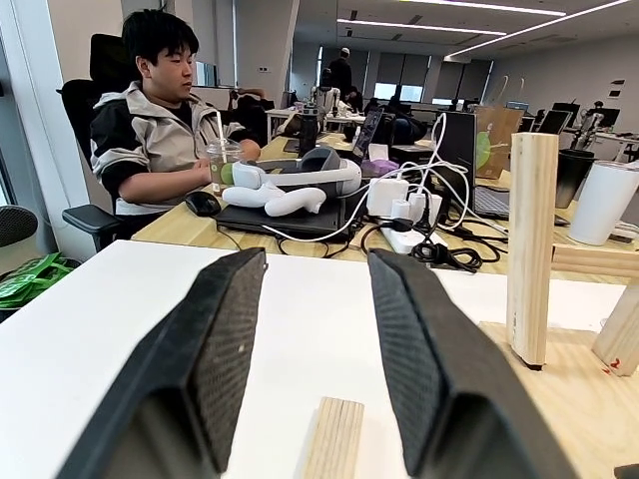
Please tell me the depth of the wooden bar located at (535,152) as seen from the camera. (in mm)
229 mm.

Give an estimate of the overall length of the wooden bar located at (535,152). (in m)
0.199 m.

